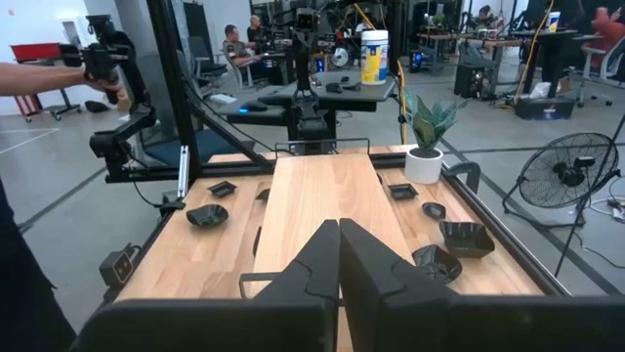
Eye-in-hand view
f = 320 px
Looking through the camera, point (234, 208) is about 79 centimetres away.
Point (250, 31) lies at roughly 475 centimetres from the camera.
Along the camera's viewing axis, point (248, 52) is 471 centimetres out.
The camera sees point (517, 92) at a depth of 433 centimetres.
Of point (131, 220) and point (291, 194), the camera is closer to point (291, 194).
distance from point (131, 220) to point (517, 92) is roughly 487 centimetres
